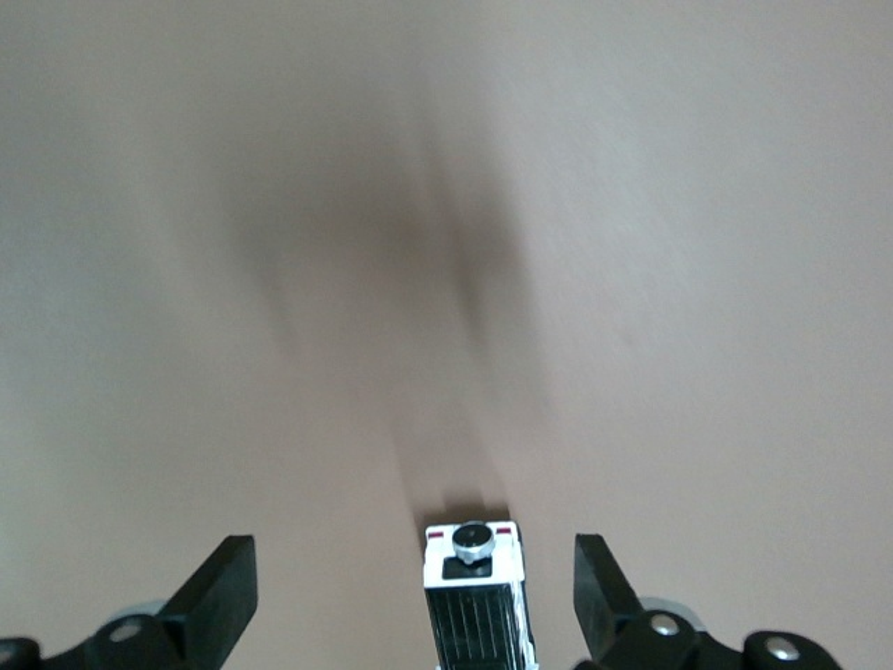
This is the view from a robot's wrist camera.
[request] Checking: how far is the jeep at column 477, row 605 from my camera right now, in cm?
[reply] 25.5 centimeters
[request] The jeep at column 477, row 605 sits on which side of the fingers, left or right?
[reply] Right
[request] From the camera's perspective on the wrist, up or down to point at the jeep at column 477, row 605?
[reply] Down
